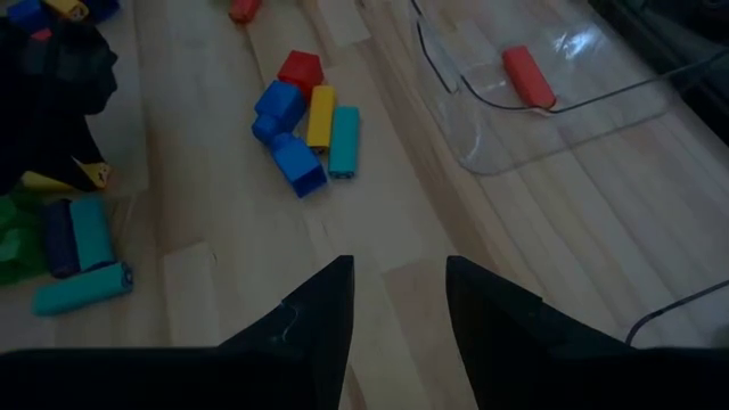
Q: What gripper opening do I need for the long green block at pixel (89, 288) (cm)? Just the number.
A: 2.7
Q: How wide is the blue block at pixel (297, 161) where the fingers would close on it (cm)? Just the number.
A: 3.1
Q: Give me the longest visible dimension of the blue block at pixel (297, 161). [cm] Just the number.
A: 5.8
